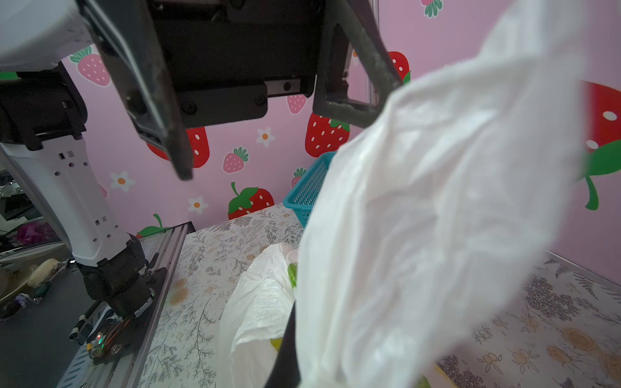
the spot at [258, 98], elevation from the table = 33.8 centimeters
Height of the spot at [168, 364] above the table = 0.0 centimeters
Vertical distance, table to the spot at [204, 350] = 0.0 centimeters
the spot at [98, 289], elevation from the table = 9.4 centimeters
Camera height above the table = 34.2 centimeters
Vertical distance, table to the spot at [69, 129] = 34.2 centimeters
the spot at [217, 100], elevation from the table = 34.1 centimeters
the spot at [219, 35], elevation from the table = 36.6 centimeters
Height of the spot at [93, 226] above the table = 20.7 centimeters
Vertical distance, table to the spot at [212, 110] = 33.7 centimeters
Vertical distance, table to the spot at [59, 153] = 31.7 centimeters
